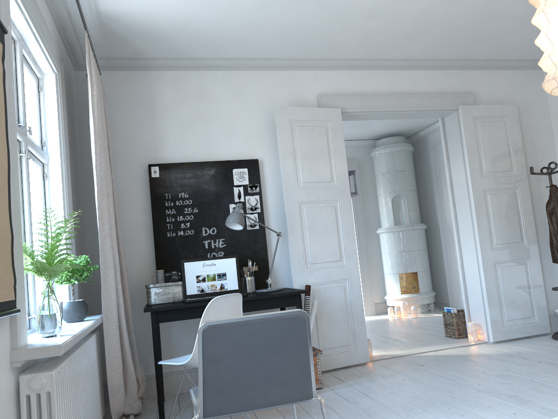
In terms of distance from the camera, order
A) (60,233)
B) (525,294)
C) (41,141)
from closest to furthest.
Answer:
(60,233) < (41,141) < (525,294)

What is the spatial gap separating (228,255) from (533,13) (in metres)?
3.26

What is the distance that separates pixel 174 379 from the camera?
3.96 meters

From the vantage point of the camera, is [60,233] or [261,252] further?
[261,252]

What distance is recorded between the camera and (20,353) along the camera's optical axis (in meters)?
1.83

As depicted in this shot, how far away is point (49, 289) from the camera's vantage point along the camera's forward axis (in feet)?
7.14

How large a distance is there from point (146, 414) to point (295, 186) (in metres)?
2.15

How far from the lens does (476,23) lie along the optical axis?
4110mm

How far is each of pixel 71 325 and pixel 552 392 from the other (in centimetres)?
292

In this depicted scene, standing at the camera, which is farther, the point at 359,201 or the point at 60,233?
the point at 359,201

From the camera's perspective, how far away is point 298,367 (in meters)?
1.85

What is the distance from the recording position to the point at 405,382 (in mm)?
3591

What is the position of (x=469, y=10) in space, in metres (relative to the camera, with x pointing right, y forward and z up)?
(1.53, 3.86, 1.66)

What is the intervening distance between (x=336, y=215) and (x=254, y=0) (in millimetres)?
1921

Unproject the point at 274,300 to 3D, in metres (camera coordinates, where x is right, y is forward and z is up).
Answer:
(-0.03, 3.51, -0.60)

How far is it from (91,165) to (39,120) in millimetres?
966

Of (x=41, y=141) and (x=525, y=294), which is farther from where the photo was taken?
(x=525, y=294)

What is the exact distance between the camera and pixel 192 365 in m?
2.81

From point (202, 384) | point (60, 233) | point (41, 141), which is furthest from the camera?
point (41, 141)

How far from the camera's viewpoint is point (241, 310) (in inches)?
119

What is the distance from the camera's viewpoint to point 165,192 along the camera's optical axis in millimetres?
4074

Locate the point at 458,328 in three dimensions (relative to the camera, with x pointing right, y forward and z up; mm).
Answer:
(1887, 5077, -1158)

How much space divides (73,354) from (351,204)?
2.81 metres
